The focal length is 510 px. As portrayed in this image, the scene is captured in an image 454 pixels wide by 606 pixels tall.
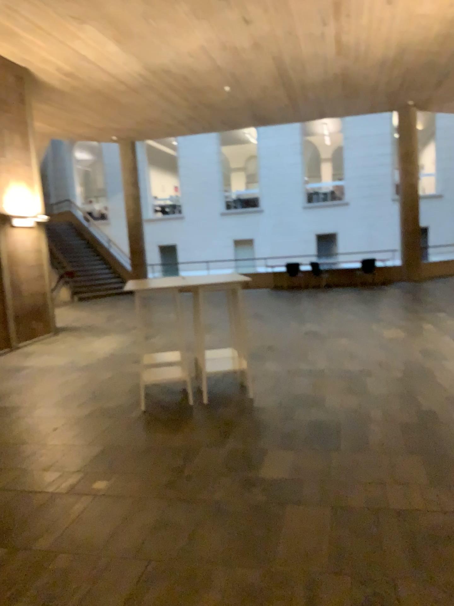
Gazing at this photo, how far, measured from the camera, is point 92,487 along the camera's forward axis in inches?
131

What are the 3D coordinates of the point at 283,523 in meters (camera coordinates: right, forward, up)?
(0.30, 2.77, -1.21)

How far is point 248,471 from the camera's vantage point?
342cm

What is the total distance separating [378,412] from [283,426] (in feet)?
2.75

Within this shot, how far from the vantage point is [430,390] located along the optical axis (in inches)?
186

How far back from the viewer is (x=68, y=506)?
123 inches

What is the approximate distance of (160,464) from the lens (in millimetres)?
3617

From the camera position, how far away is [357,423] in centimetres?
410

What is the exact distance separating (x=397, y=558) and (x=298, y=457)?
3.92ft

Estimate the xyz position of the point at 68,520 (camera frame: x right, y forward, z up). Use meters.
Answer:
(-0.93, 2.97, -1.28)

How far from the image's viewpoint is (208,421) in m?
4.37

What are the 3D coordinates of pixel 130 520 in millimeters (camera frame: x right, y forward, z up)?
(-560, 2914, -1254)

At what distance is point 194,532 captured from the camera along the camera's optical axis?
9.00ft

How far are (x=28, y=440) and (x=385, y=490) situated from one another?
9.38 feet

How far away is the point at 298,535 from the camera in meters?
2.66
